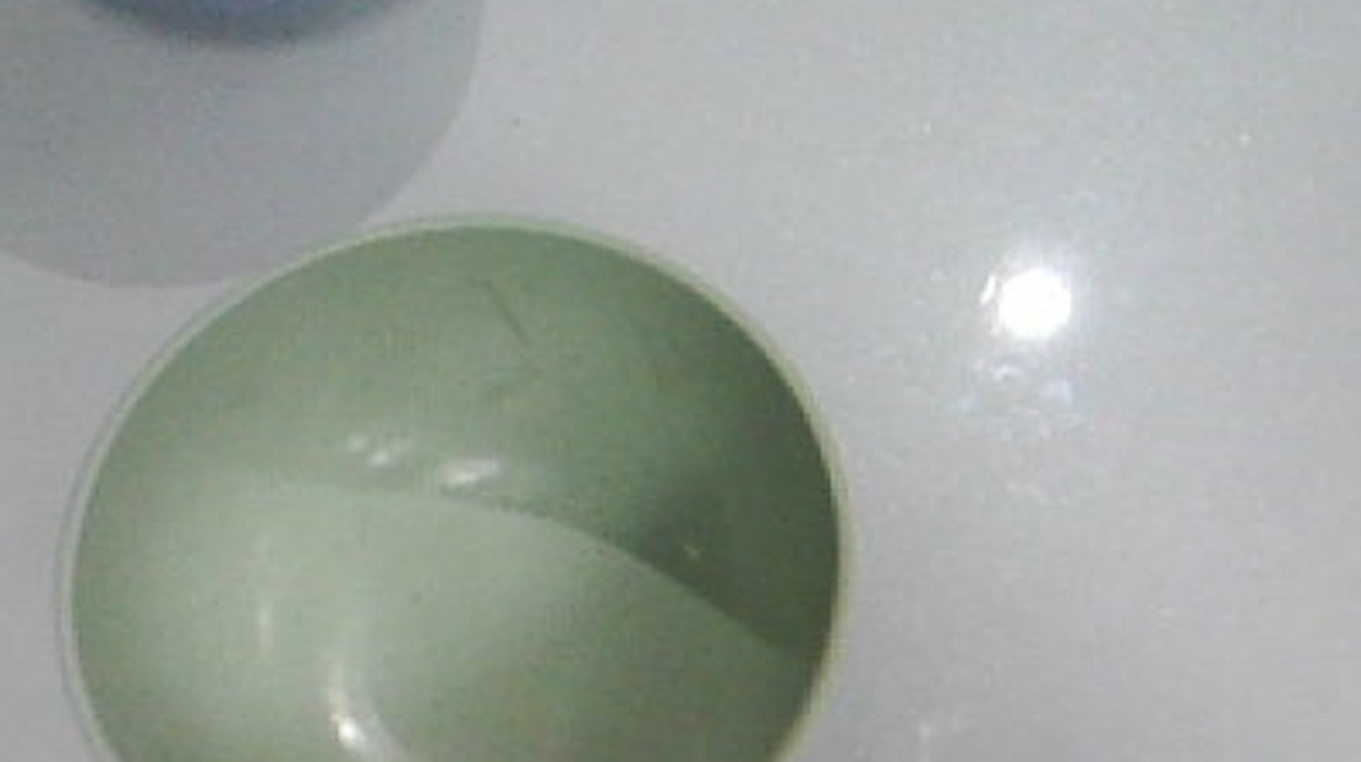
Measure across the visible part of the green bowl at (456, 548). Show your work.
Real span ≈ 12.8 cm
Edges: (66, 577), (839, 577)
Apparent span = 839 - 66 = 773 px
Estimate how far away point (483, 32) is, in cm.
39.3
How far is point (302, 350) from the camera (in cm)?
30.7
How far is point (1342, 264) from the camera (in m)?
0.368
